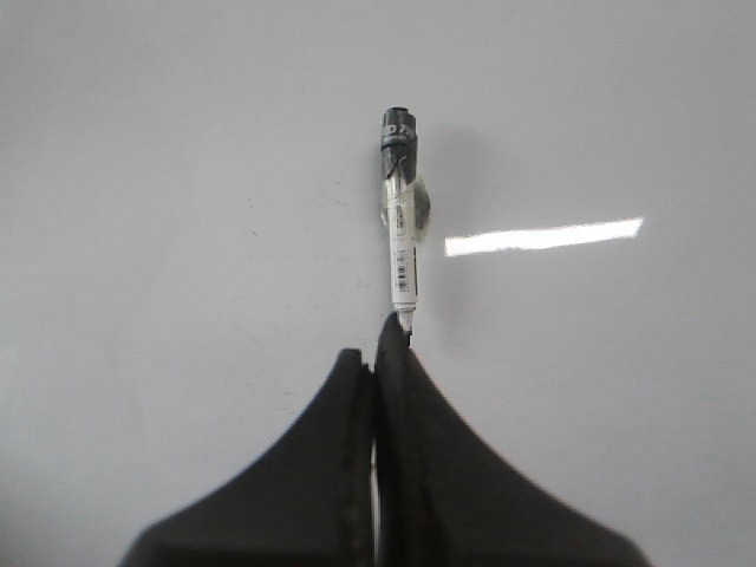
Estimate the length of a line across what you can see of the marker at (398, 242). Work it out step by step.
Physical span ≈ 12.0 cm
Opposite edges: (398, 108), (398, 320)
Span in pixels = 320 - 108 = 212 px
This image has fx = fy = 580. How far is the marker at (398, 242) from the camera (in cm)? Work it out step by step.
Distance = focal length * physical span / span in pixels = 580 * 12.0 / 212 = 32.8 cm
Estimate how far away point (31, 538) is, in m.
0.352
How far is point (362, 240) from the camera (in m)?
0.352
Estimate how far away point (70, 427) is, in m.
0.355
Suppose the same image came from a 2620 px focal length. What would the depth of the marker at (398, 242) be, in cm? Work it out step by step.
Distance = focal length * physical span / span in pixels = 2620 * 12.0 / 212 = 148.3 cm
